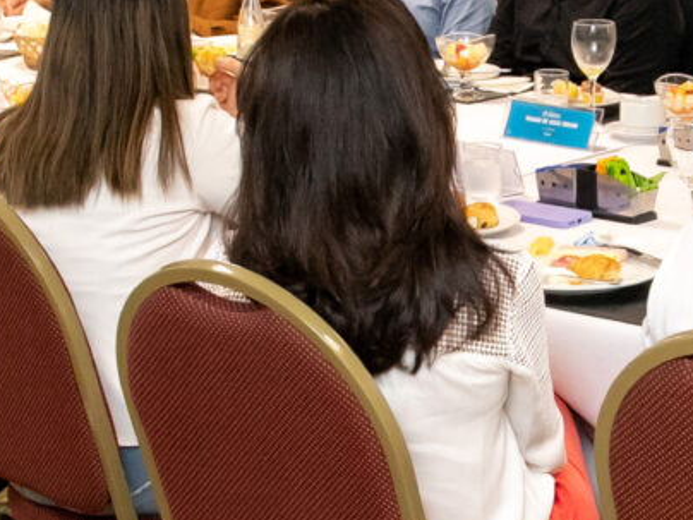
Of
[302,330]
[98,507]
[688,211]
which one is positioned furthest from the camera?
[688,211]

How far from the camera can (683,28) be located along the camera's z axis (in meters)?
4.85

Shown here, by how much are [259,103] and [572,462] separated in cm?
54

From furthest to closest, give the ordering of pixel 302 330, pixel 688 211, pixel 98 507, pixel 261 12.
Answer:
pixel 261 12 → pixel 688 211 → pixel 98 507 → pixel 302 330

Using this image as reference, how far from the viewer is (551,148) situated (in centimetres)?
365

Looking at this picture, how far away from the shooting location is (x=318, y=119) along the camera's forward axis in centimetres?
216

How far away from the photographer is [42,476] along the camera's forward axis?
8.26 feet

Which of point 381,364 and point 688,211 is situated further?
point 688,211

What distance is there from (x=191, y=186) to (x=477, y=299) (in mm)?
671

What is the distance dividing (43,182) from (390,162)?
1.90 feet

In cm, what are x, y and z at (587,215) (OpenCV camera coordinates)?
(35, -6, 303)

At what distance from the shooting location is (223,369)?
2005 mm

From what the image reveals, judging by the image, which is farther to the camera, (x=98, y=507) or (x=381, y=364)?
(x=98, y=507)

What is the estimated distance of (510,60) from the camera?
5.03 metres

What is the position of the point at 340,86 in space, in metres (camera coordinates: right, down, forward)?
(0.00, -0.18, 2.16)

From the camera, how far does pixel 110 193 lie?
2.59 metres

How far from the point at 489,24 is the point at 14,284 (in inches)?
119

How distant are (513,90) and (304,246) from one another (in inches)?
89.1

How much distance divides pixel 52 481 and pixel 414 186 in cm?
63

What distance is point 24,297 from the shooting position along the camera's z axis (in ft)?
7.66

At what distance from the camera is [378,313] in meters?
2.07

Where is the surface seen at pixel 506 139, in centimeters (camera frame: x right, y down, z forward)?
(29, -21, 375)
